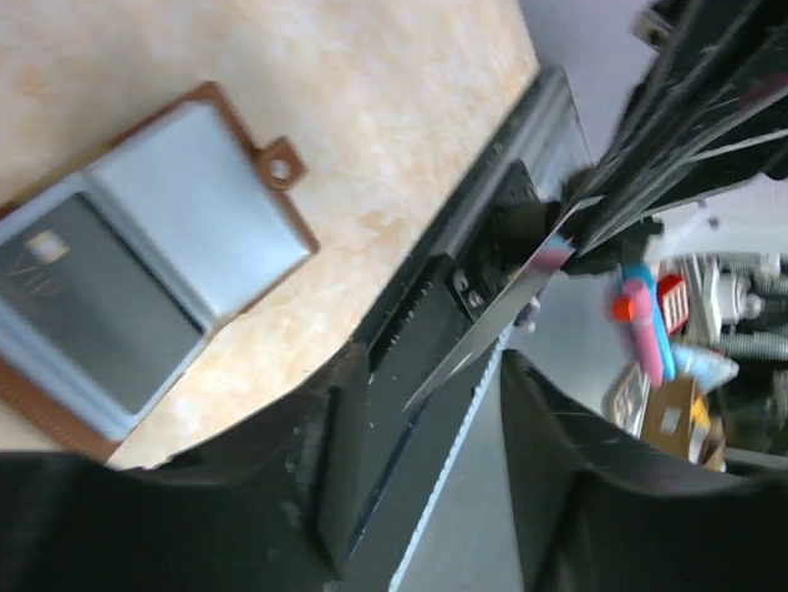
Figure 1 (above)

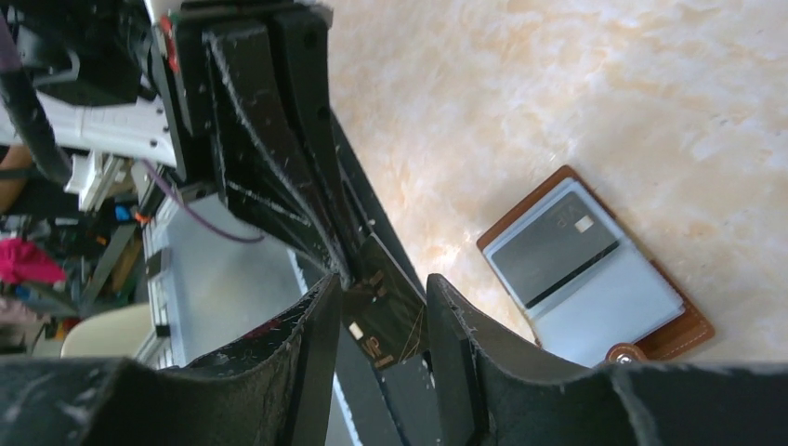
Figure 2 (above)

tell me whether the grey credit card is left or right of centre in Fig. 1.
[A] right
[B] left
B
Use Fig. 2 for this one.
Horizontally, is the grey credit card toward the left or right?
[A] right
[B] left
A
